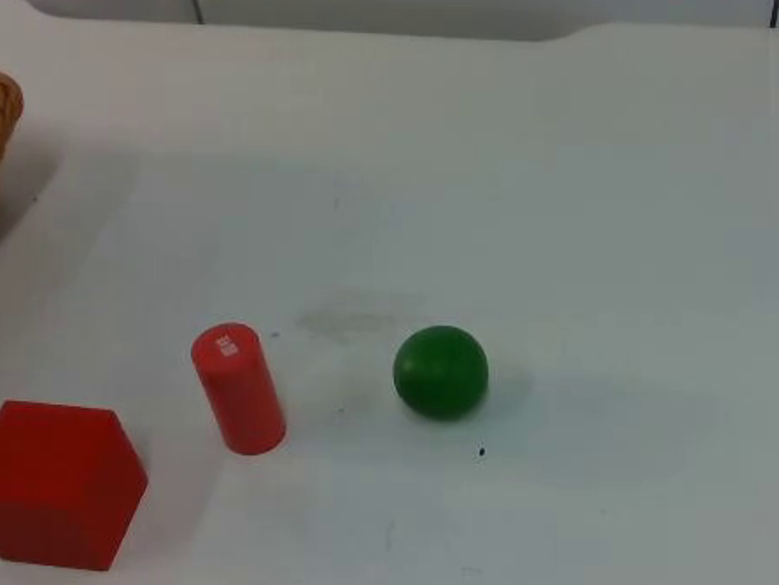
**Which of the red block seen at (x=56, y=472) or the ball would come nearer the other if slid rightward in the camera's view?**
The red block

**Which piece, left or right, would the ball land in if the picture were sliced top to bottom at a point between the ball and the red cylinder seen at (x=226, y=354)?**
Right

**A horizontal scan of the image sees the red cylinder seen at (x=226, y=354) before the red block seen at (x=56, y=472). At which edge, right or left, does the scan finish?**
Left

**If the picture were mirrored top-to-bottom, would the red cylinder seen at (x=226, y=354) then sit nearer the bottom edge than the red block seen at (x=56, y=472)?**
Yes

